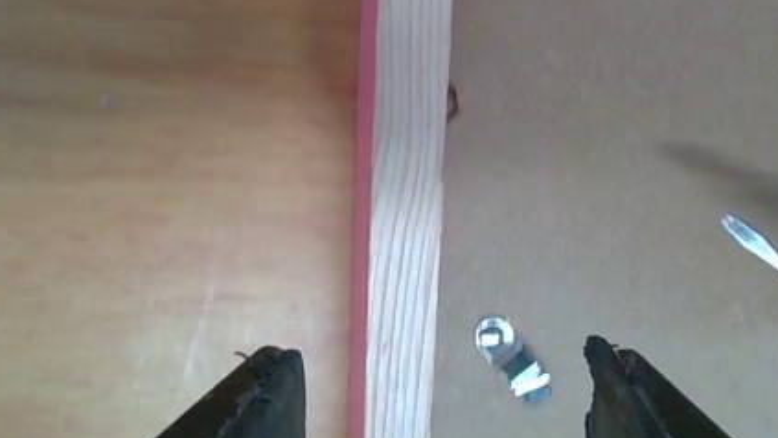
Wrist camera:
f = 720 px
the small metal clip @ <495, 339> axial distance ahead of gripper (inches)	2.1
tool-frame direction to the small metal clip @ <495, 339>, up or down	down
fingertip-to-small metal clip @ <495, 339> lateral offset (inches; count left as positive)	-0.4
